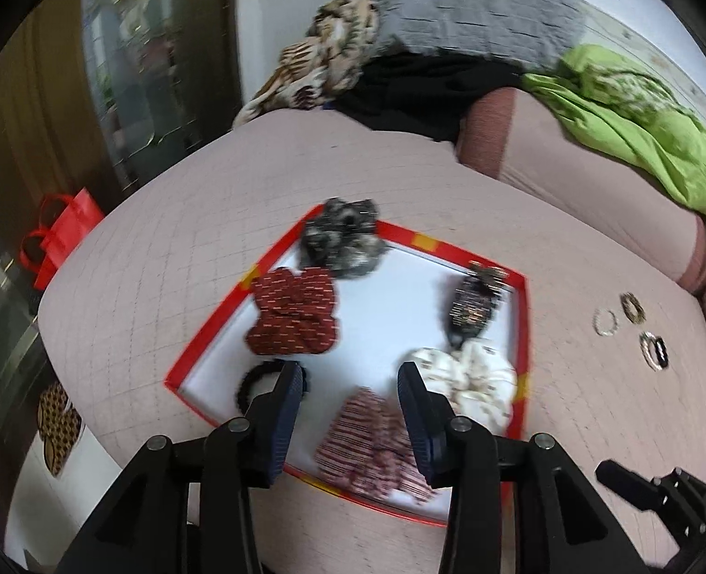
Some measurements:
(1) What's farther from the viewpoint: the grey scrunchie at (341, 241) or the cream scrunchie at (469, 384)?
Solution: the grey scrunchie
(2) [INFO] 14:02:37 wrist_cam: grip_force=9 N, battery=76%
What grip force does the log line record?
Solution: The log line records a grip force of 9 N.
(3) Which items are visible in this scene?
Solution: The scene includes a red-rimmed tray, several scrunchies, a black ring-shaped band, small rings or bracelets, a red bag, various fabrics and a black gripper.
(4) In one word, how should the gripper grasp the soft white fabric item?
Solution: Gently
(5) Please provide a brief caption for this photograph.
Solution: Gripper above assorted hair accessories
